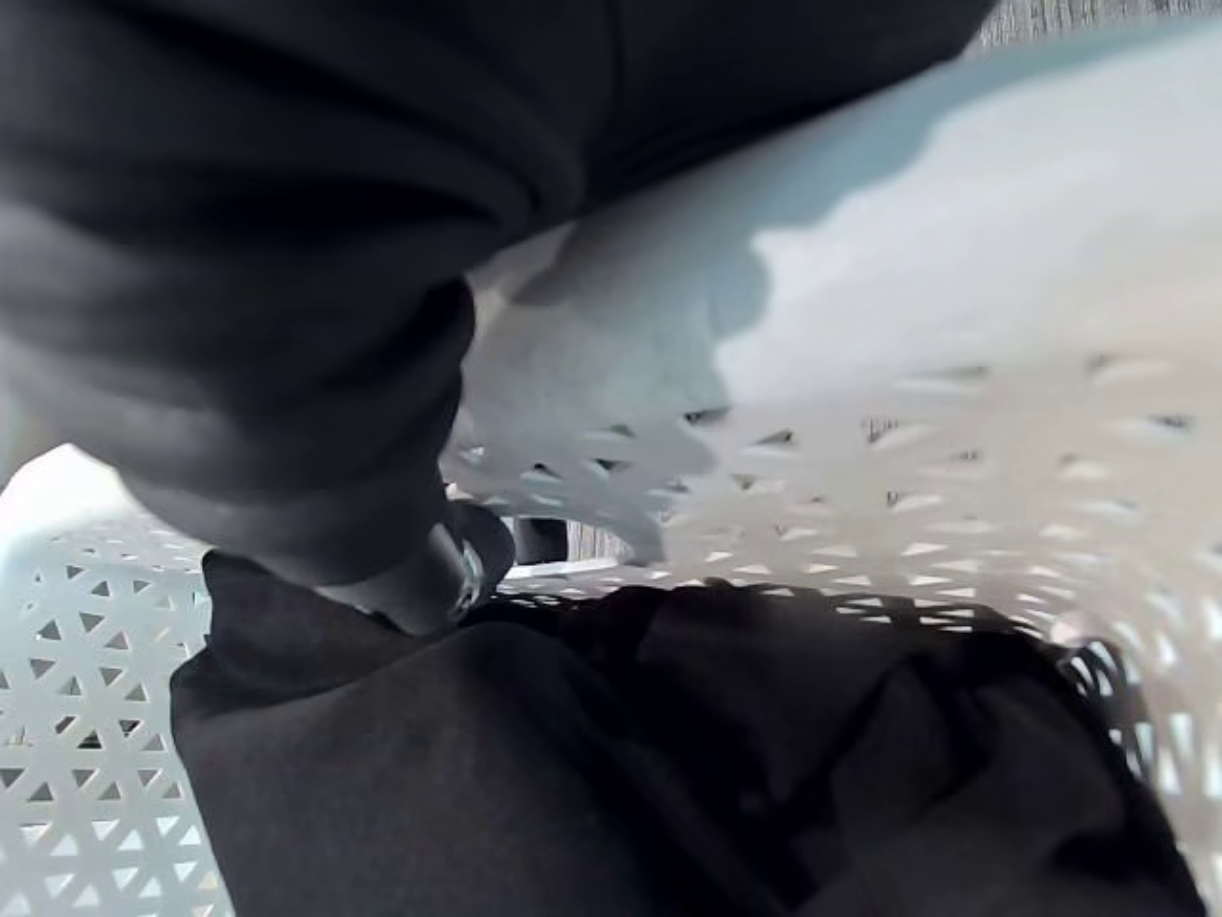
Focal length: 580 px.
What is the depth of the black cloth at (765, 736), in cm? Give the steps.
Physical size ≈ 24.9 cm
Edges: (176, 736), (1106, 736)
Size in the image = 1106 - 176 = 930 px
Depth = focal length × physical size / size in the image = 580 × 24.9 / 930 = 15.5 cm
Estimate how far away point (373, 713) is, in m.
0.14
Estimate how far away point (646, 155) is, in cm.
5.5
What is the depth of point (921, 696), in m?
0.14
